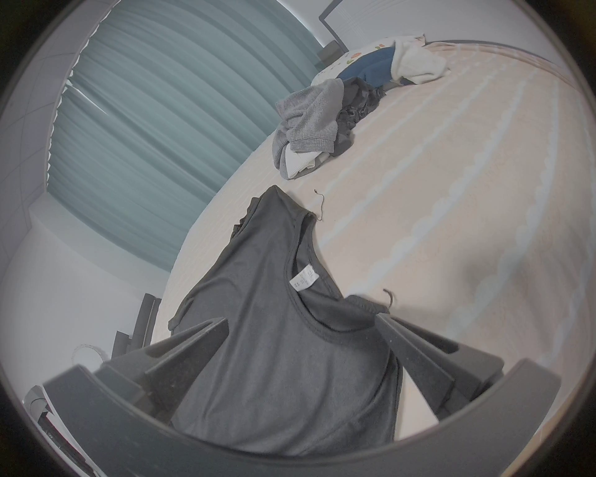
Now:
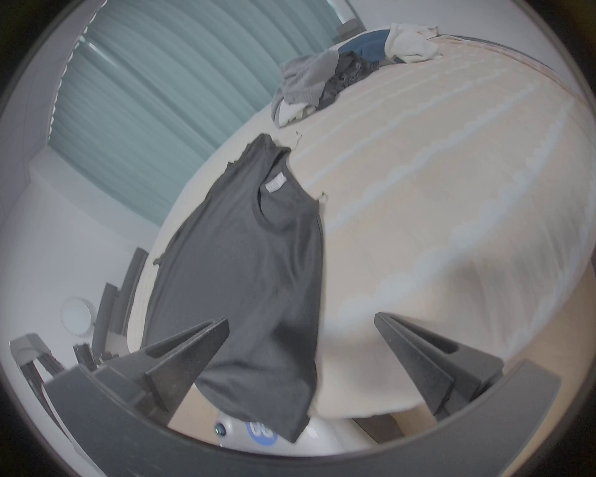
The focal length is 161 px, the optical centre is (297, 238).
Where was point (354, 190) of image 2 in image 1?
[433, 316]
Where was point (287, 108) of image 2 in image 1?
[296, 157]
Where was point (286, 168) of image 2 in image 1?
[315, 257]
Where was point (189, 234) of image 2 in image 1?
[201, 313]
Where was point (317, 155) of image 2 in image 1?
[360, 238]
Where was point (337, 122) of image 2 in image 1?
[371, 180]
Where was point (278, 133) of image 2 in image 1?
[288, 185]
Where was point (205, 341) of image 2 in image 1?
on the gripper
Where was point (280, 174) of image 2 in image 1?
[312, 265]
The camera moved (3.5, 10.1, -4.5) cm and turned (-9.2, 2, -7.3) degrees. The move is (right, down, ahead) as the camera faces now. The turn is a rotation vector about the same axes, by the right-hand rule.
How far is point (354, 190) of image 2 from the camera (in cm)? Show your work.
In image 1: (433, 316)
Lens distortion: too large to triangulate
Estimated depth ~ 14.7 cm
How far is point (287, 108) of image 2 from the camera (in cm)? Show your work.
In image 1: (296, 157)
Lens distortion: too large to triangulate
Estimated depth ~ 31.9 cm
